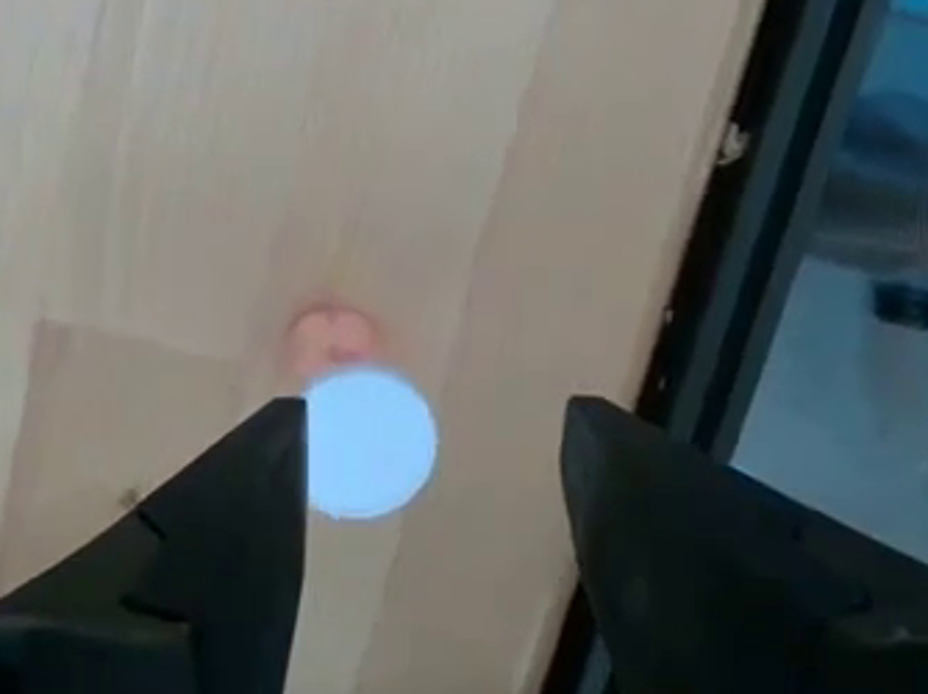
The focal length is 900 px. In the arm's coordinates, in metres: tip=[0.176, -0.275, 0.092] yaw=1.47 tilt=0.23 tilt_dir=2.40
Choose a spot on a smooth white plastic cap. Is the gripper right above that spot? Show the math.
Smooth white plastic cap: pixel (373, 428)
Spot straight below the gripper: (379, 365)
Error right in the picture ≈ -0.001 m
Error up in the picture ≈ -0.011 m
Picture right, in the arm's axes = (cos(yaw), sin(yaw)) = (cos(1.47), sin(1.47)) = (0.101, 0.995)
Picture up, in the arm's axes = (-sin(yaw), cos(yaw)) = (-0.995, 0.101)
Move = error right × picture right + error up × picture up = -0.001 × (0.101, 0.995) + (-0.011) × (-0.995, 0.101) = (0.011, -0.002) m
Goal = tip + move = (0.176, -0.275) + (0.011, -0.002) = (0.187, -0.277) m
Length of the move = √(0.011² + (-0.002)²) = 0.011 m
Lined up (within 0.02 m)? 0.011 < 0.02, so yes
